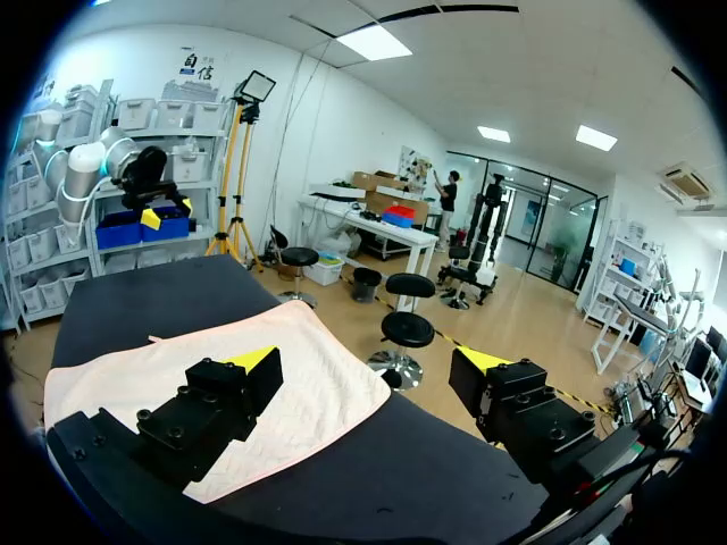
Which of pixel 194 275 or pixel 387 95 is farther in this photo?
pixel 387 95

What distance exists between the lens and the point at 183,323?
1.409 feet

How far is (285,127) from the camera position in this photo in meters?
1.99

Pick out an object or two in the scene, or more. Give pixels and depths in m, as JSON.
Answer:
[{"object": "towel", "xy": [319, 380], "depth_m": 0.392}]

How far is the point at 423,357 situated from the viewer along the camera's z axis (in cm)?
157.9

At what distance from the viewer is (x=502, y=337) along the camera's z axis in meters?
1.91

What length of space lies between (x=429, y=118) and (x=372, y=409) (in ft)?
13.27

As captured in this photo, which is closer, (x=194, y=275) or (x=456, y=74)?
(x=194, y=275)

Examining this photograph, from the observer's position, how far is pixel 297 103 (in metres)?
1.94

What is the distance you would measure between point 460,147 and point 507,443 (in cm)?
509.5

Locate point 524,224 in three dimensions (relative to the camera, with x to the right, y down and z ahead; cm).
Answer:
(285.7, -83.5, 368.7)

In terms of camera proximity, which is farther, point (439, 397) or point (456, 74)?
point (456, 74)

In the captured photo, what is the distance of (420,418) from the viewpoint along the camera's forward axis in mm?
351

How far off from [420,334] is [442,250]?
9.406 feet

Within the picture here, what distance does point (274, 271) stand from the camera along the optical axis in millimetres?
2283

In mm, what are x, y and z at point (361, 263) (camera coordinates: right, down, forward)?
(-85, -67, 2839)

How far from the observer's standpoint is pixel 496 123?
2513 millimetres

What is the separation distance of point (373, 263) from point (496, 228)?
1.54 metres
